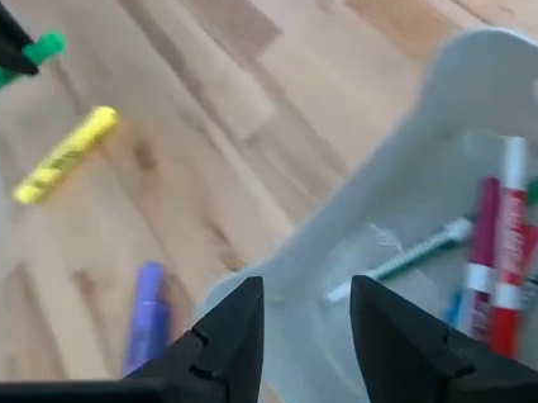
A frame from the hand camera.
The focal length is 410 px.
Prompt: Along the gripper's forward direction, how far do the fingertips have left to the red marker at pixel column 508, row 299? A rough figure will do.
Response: Approx. 3 in

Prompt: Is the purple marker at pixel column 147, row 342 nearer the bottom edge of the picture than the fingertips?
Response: Yes

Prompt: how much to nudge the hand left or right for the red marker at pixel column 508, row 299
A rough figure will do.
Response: Right by 4 in

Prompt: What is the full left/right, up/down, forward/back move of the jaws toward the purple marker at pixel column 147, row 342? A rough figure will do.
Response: Left by 4 in, down by 5 in and forward by 6 in

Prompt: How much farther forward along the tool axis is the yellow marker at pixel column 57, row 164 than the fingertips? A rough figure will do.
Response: Approx. 11 in

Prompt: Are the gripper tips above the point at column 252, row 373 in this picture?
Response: Yes

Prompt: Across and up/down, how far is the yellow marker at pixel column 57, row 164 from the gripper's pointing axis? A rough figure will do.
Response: Left by 8 in and down by 1 in

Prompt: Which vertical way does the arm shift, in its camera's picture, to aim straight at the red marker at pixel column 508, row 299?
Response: Down

